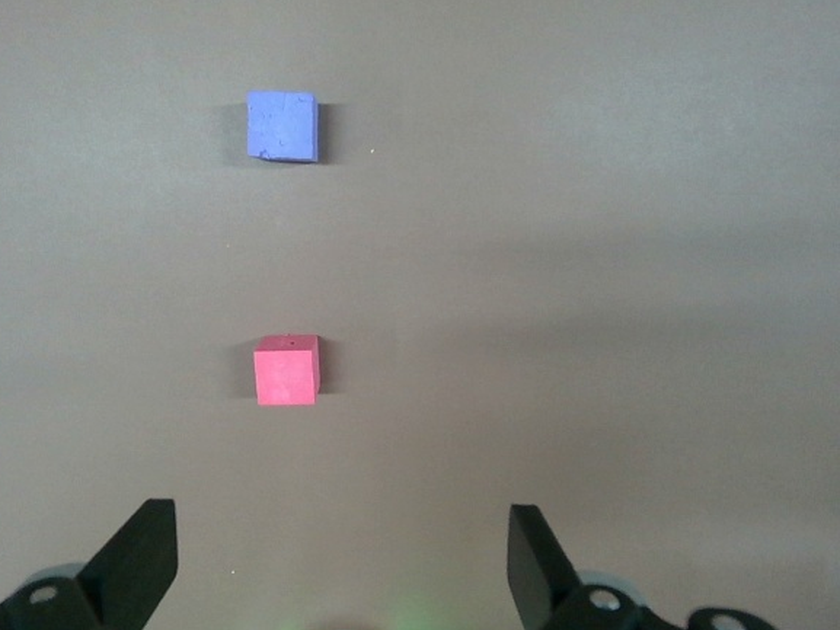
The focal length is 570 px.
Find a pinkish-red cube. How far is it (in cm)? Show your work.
Position in the image: (284, 357)
Opposite edges: (286, 335), (286, 405)
Span in the image = 405 - 335 = 70 px
Real span ≈ 7.6 cm
Distance from the camera = focal length · real span / span in the image = 570 · 7.6 / 70 = 61.9 cm
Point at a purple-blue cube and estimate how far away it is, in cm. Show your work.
Position in the image: (281, 117)
Opposite edges: (248, 126), (316, 126)
Span in the image = 316 - 248 = 68 px
Real span ≈ 6.4 cm
Distance from the camera = focal length · real span / span in the image = 570 · 6.4 / 68 = 53.6 cm
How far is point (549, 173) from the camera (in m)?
0.59
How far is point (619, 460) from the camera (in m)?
0.67
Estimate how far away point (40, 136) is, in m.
0.58
